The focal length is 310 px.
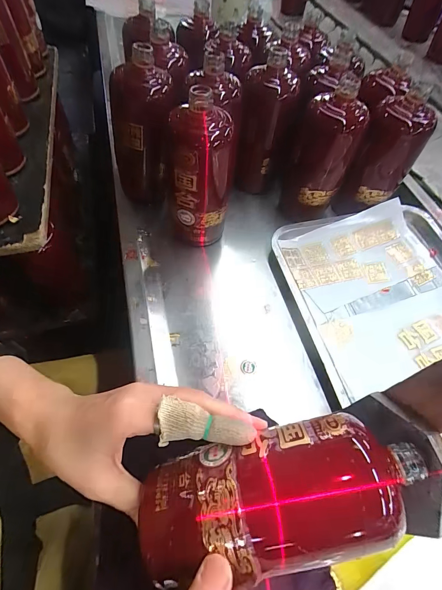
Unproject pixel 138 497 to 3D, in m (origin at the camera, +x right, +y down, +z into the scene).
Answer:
(-0.058, 0.142, 0.220)

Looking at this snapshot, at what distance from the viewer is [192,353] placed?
36.5 centimetres

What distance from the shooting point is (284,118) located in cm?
46.5

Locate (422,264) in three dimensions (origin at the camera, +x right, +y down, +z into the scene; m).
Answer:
(0.296, -0.044, 0.459)

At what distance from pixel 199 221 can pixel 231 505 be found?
12.36 inches

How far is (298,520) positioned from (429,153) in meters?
0.689

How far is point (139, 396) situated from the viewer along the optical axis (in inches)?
8.87

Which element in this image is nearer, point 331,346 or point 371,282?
point 331,346

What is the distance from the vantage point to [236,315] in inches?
15.56

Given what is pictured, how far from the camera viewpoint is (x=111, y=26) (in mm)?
863

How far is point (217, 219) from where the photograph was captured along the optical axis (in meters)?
0.415

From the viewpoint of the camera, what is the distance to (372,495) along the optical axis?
7.68 inches

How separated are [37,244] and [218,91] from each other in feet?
0.980

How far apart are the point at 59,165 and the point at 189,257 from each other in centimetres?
44.5

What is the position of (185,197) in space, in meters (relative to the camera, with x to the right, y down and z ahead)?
(-0.043, -0.118, 0.376)

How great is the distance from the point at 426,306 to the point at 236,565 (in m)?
0.385

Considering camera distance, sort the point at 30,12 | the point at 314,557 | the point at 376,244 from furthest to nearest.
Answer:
the point at 30,12 > the point at 376,244 > the point at 314,557

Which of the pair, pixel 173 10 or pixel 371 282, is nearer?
pixel 371 282

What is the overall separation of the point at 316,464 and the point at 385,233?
0.394m

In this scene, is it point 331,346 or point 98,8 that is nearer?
point 331,346

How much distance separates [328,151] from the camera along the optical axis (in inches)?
17.06

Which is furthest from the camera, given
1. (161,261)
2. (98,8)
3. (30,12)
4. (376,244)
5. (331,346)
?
(98,8)

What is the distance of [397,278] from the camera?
448mm
